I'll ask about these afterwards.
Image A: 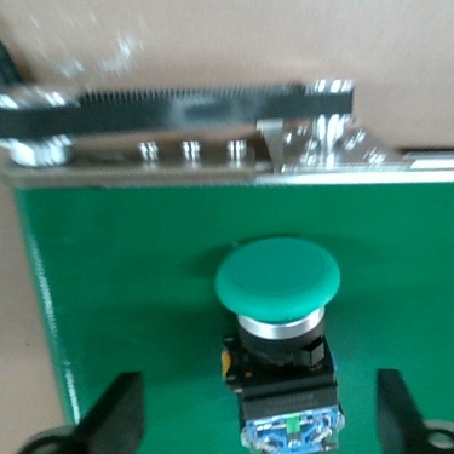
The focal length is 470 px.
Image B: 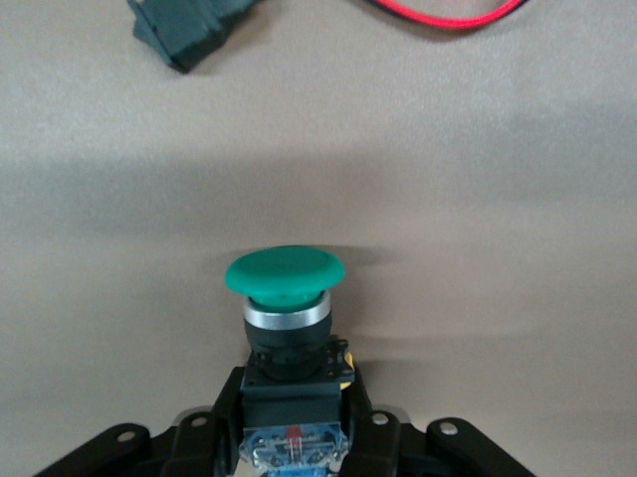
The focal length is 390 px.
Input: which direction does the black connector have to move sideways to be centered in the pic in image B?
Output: right
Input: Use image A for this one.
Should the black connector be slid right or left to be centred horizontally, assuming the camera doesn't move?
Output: right
